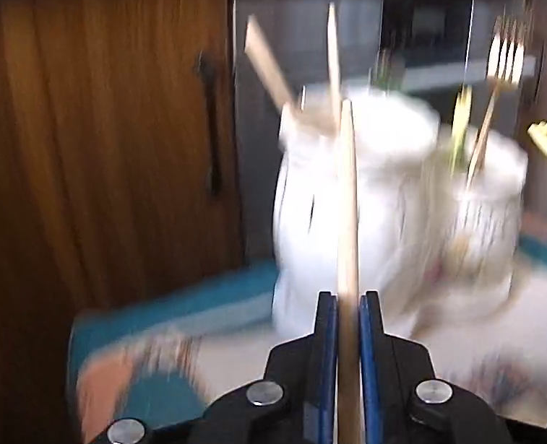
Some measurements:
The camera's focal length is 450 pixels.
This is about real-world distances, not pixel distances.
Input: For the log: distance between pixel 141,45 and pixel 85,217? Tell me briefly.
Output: The distance separating pixel 141,45 and pixel 85,217 is roughly 6.8 inches.
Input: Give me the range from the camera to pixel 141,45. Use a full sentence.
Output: Relative to the camera, pixel 141,45 sits at a depth of 14.6 inches.
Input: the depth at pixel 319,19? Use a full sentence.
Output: From the viewpoint of this photo, pixel 319,19 is 17.9 inches away.
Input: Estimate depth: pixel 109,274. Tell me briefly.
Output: The depth of pixel 109,274 is 18.0 inches.
